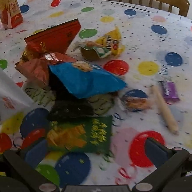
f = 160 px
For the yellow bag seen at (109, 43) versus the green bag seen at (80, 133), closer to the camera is the green bag.
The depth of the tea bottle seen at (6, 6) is 38.1 centimeters.
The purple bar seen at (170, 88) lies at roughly 23.4 centimeters from the camera.
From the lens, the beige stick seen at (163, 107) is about 21.2 centimeters away.
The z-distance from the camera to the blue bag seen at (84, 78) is 18.0 centimeters.
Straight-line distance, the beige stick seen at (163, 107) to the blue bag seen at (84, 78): 11.5 centimeters.
